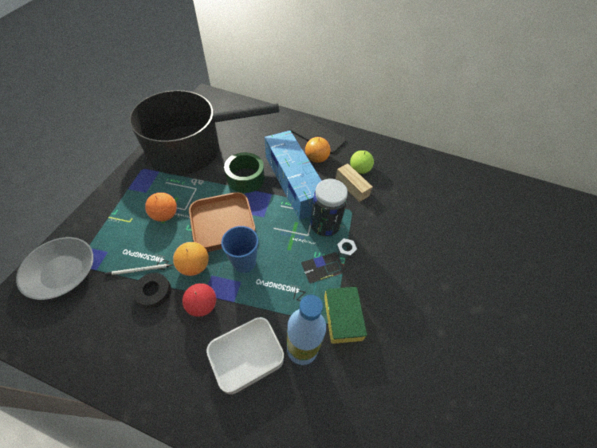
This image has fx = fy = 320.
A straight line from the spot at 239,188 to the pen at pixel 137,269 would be 11.6 in long.
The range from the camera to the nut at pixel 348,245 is 28.8 in.
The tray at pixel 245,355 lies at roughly 23.5 in from the camera.
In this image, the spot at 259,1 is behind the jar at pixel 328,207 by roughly 8.2 in.
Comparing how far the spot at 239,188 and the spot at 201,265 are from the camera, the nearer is the spot at 201,265.
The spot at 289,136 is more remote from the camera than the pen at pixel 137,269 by 6.2 in.
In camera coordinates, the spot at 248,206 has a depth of 30.5 in.
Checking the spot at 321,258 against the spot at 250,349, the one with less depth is the spot at 250,349.
